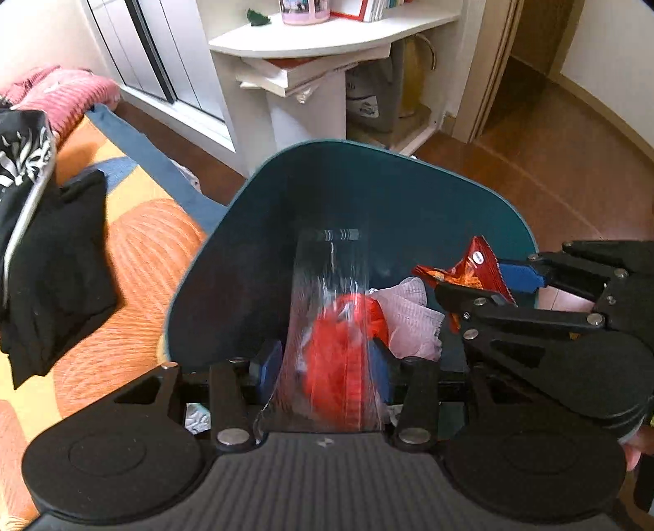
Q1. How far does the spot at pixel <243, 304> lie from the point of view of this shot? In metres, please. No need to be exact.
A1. Maybe 0.27 m.

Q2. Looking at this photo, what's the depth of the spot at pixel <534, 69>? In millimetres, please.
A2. Roughly 1237 mm from the viewpoint.

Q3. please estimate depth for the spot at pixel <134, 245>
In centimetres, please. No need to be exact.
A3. Its depth is about 27 cm.

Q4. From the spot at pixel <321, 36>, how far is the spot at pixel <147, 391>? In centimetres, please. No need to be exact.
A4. I get 55 cm.

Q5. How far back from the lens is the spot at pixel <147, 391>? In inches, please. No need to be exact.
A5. About 3 in from the camera.

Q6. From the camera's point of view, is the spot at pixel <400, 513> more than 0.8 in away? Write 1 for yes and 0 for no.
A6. 1

